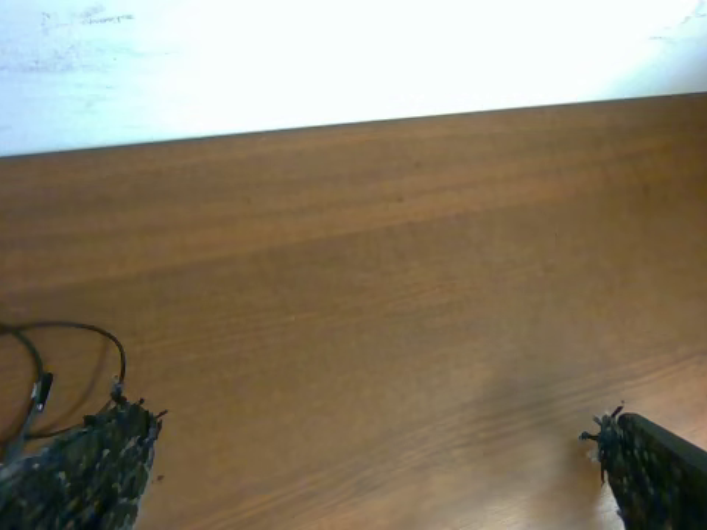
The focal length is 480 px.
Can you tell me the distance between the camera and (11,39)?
0.40m

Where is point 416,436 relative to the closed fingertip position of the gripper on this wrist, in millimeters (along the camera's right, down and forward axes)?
(60, 147, 406)

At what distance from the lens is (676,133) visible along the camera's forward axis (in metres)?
0.76

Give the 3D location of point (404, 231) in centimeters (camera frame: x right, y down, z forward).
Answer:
(6.3, -4.1, 58.5)

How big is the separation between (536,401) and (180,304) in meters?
0.41

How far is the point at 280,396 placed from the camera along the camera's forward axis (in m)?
0.49

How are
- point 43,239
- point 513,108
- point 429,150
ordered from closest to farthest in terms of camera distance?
point 43,239 → point 429,150 → point 513,108

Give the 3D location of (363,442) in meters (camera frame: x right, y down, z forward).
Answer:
(0.011, 0.181, 0.488)

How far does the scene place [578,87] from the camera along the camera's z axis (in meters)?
0.69

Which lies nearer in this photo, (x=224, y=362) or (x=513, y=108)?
(x=224, y=362)

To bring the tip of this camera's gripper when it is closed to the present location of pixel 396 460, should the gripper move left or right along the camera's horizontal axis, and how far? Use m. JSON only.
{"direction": "right", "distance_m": 0.039}

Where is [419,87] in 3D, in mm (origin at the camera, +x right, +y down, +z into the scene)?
(82, -221, 592)

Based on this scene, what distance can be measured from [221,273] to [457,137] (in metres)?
0.36

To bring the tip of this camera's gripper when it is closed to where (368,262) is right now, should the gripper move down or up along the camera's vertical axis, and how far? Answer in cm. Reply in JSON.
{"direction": "up", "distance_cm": 3.6}

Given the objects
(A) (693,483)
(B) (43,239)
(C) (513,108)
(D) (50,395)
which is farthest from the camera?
(C) (513,108)

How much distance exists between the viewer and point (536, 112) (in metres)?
0.70

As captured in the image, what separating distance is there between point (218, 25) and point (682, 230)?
2.251ft

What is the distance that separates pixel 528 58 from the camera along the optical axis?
589mm

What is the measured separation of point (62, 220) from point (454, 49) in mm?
459

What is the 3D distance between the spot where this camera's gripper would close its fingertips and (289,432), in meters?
0.41

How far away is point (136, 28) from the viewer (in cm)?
41.3

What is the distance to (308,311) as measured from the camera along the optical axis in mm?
526

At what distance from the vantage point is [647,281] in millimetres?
636

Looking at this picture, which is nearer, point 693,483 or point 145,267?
point 693,483

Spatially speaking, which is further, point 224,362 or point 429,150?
point 429,150

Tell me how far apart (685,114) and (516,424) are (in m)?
0.64

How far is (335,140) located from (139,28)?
25.6 centimetres
